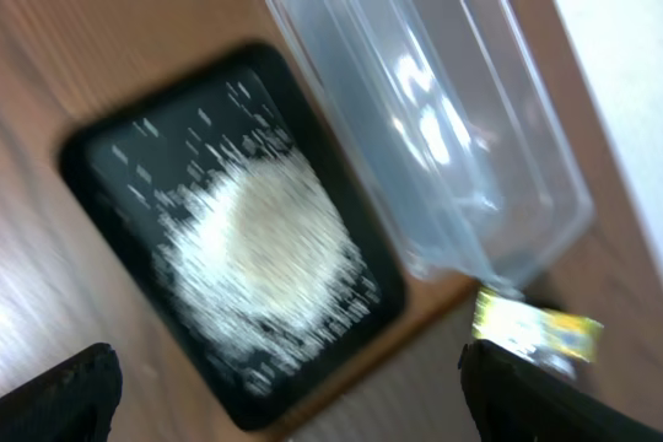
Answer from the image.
Prompt: Is the robot's tool lined up with the rice at <259, 246>, allowing 2 inches of error?
(A) No
(B) Yes
Response: (A)

Prompt: how far left-right is the tub at <446, 123> relative to the hand
(A) right 6 inches
(B) left 6 inches
Response: (A)

Prompt: left or right of the gripper, the wrapper at <537, 330>?
(A) right
(B) left
Response: (A)

Prompt: how far do I still have to push forward to be even with the rice at <259, 246>
(A) 9 inches
(B) 17 inches
Response: (A)

